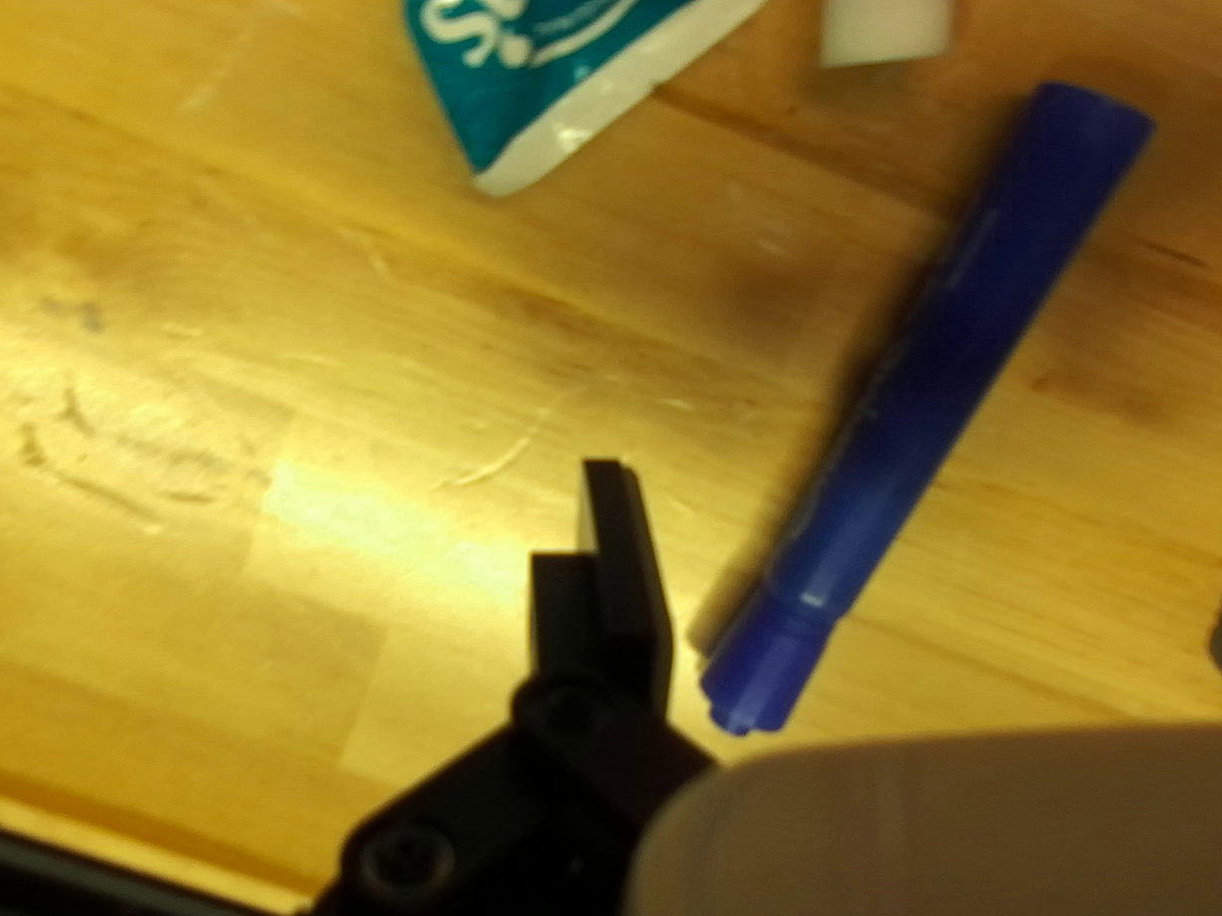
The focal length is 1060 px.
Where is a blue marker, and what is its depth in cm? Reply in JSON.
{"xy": [1080, 139], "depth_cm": 15.5}
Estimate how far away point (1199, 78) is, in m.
0.167
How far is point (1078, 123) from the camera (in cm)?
15.4
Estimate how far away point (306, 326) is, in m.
0.186
